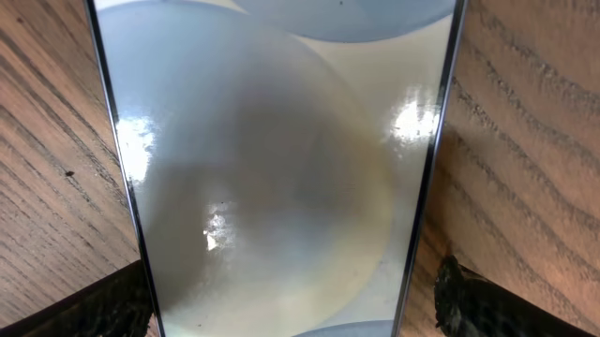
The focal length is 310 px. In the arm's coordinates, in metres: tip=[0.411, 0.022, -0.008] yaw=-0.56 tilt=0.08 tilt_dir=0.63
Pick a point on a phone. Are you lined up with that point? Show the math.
Phone: at (276, 95)
Going straight down, the gripper lands at: (297, 276)
Gap right in the image ≈ -0.006 m
Gap up in the image ≈ 0.056 m
Image right, in the arm's axes = (cos(yaw), sin(yaw)) = (cos(-0.56), sin(-0.56)) = (0.847, -0.531)
Image up, in the arm's axes = (-sin(yaw), cos(yaw)) = (0.531, 0.847)
Move = gap right * image right + gap up * image up = -0.006 * (0.847, -0.531) + 0.056 * (0.531, 0.847) = (0.025, 0.051) m
Target = tip + move = (0.411, 0.022) + (0.025, 0.051) = (0.436, 0.073) m
Length of the move = sqrt(0.025^2 + 0.051^2) = 0.057 m
Lined up (within 0.02 m)? 0.057 >= 0.02, so no
